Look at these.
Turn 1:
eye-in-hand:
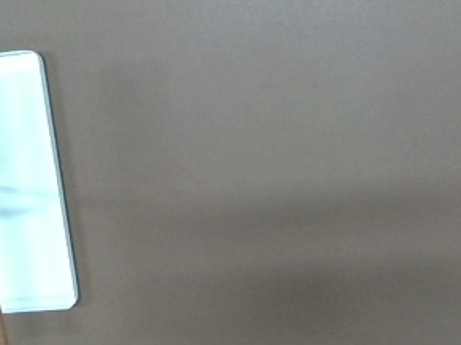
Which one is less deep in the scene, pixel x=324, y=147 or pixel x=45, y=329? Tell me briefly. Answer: Pixel x=324, y=147, by the look of it.
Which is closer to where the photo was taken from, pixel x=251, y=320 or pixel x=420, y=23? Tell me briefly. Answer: Looks like pixel x=420, y=23.
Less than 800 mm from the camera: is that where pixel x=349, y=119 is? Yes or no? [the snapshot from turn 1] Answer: yes
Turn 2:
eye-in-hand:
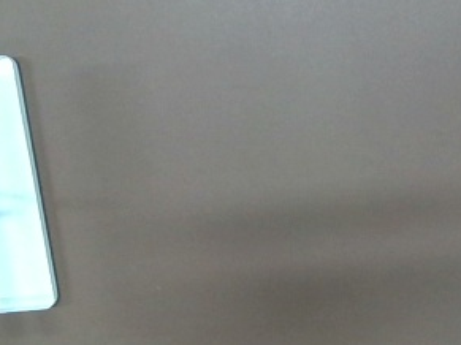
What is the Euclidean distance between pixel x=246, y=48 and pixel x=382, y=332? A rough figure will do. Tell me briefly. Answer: Estimated: 287 mm.
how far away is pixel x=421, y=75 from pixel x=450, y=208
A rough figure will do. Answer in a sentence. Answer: They're about 120 mm apart.
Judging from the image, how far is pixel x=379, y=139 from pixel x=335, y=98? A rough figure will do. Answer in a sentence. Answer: They're about 53 mm apart.
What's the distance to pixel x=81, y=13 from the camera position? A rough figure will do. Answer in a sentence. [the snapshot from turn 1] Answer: That's 544 mm.
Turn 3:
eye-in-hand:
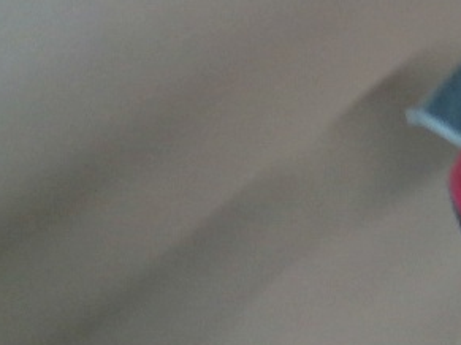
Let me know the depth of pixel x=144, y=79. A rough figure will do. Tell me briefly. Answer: Estimated at 441 mm.
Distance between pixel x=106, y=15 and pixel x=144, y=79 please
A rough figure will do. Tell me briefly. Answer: About 51 mm, straight-line.
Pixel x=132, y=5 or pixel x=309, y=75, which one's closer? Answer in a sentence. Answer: It looks like pixel x=132, y=5 is nearer.
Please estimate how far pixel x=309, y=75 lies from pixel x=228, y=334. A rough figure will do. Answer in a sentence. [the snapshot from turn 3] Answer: They're about 221 mm apart.
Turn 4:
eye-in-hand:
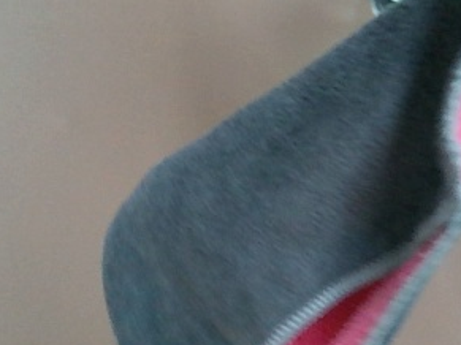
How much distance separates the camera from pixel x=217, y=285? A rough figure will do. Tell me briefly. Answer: Looks like 213 mm.
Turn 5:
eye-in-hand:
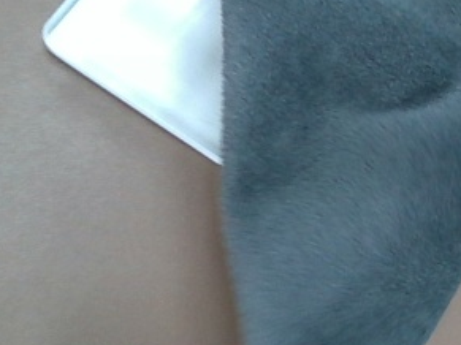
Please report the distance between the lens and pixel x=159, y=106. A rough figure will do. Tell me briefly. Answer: Maybe 329 mm.
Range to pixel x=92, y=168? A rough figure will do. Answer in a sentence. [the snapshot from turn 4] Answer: The depth is 521 mm.
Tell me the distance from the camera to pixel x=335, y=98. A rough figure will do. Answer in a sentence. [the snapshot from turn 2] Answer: I'd say 526 mm.
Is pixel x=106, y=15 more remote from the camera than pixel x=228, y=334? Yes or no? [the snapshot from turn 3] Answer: no
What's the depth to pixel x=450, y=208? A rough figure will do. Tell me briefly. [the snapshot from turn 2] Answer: Depth: 526 mm.
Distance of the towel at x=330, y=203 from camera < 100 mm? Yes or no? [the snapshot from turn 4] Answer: no
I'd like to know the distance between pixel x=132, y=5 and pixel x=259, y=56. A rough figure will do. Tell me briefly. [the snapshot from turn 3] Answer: approx 104 mm
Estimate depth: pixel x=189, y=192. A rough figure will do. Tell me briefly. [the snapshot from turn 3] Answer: About 471 mm.
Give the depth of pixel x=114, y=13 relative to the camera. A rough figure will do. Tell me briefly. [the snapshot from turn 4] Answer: About 640 mm from the camera.
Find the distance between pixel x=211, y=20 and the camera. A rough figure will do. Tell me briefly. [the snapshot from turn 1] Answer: 525 mm from the camera.
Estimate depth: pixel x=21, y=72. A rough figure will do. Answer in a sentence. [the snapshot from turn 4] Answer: It's 551 mm away.
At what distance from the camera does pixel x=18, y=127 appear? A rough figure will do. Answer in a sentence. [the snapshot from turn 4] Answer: The camera is 517 mm from pixel x=18, y=127.
